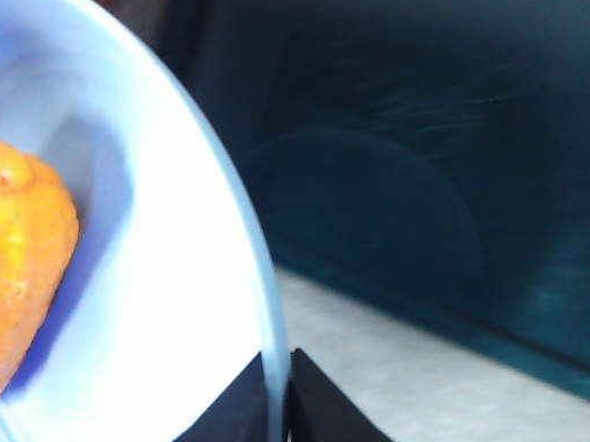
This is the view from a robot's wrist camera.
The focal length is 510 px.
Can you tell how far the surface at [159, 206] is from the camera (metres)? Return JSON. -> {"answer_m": 0.142}
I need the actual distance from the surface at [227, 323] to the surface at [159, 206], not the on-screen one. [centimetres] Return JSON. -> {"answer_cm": 3.7}
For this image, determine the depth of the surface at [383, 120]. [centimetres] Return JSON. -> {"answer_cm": 22.5}
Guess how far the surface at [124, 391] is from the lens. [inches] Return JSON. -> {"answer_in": 6.5}
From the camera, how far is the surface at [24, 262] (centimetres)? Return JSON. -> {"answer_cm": 14.2}
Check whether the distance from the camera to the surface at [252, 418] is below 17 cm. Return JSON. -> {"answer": true}
